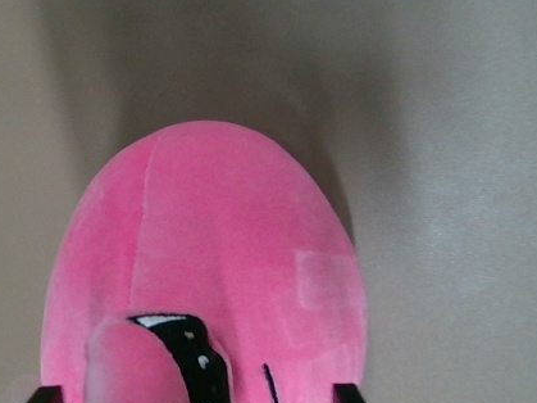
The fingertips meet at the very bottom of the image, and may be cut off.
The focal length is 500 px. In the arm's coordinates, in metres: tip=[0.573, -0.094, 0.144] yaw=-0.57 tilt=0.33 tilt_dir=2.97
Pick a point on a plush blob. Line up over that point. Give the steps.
Plush blob: pixel (204, 326)
Going straight down, the gripper lands at: (198, 397)
Offset right in the image ~ 0.002 m
Offset up in the image ~ 0.026 m
Image right, in the arm's axes = (cos(yaw), sin(yaw)) = (cos(-0.57), sin(-0.57)) = (0.842, -0.540)
Image up, in the arm's axes = (-sin(yaw), cos(yaw)) = (0.540, 0.842)
Move = offset right * image right + offset up * image up = 0.002 * (0.842, -0.540) + 0.026 * (0.540, 0.842) = (0.016, 0.021) m
Goal = tip + move = (0.573, -0.094) + (0.016, 0.021) = (0.589, -0.073) m
Distance to move = sqrt(0.016**2 + 0.021**2) = 0.026 m
Lined up already (within 0.02 m)? 0.026 >= 0.02, so no
